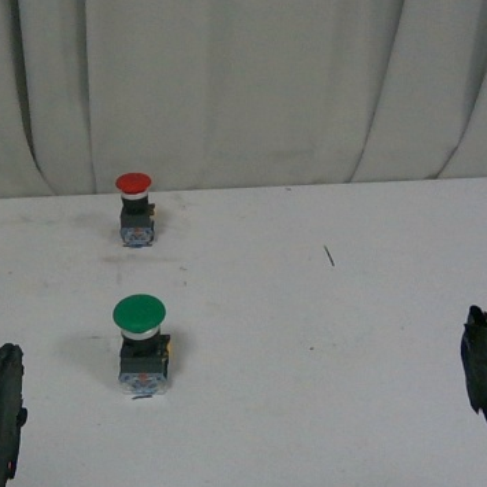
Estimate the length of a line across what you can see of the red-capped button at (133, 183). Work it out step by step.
Physical size ~ 3.6 cm
Opposite edges: (115, 183), (150, 183)
Apparent size = 150 - 115 = 35 px
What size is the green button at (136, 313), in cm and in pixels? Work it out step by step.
Physical size ~ 3.6 cm
Opposite edges: (116, 324), (160, 302)
Apparent size = sqrt((160 - 116)**2 + (324 - 302)**2) = 49 px
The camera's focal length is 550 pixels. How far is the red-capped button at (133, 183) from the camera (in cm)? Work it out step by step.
Distance = focal length * physical size / apparent size = 550 * 3.6 / 35 = 56.6 cm
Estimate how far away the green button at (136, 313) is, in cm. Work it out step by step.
Distance = focal length * physical size / apparent size = 550 * 3.6 / 49 = 40.4 cm
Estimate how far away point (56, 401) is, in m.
0.42
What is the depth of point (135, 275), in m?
0.56
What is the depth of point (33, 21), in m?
0.56
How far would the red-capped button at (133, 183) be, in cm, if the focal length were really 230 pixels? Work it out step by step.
Distance = focal length * physical size / apparent size = 230 * 3.6 / 35 = 23.7 cm
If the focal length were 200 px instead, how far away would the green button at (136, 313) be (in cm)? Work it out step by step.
Distance = focal length * physical size / apparent size = 200 * 3.6 / 49 = 14.7 cm
